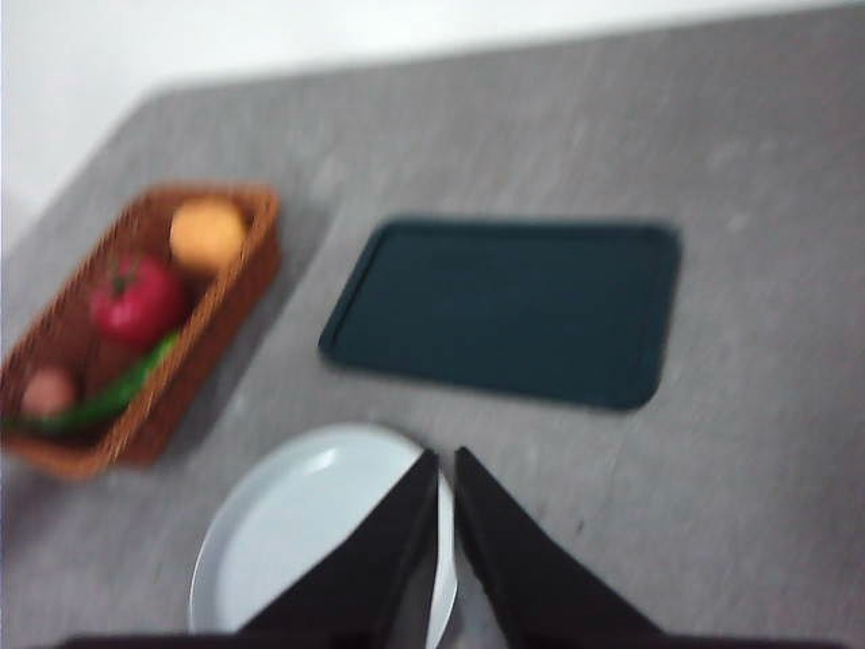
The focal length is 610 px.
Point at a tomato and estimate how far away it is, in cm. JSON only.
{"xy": [139, 303], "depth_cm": 52.5}
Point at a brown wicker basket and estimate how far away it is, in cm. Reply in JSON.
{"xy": [61, 337], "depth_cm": 56.5}
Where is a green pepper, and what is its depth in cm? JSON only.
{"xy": [106, 404], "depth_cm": 49.9}
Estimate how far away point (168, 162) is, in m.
0.777
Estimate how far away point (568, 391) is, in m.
0.409
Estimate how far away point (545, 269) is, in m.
0.476
